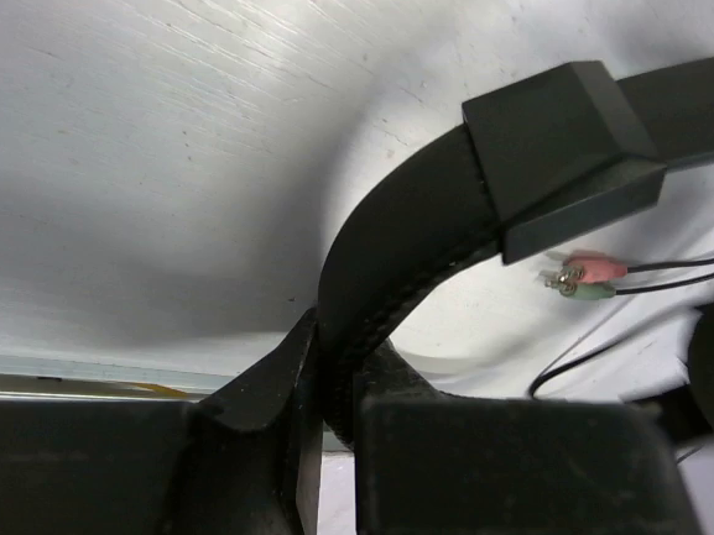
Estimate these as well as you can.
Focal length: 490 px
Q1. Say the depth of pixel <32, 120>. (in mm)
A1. 85

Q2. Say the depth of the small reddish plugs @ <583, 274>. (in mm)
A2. 187

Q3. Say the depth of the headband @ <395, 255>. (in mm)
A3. 86

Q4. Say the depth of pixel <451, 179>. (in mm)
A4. 81

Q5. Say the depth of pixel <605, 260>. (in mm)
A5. 194

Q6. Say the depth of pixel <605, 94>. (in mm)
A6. 73

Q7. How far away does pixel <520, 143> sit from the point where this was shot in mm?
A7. 75

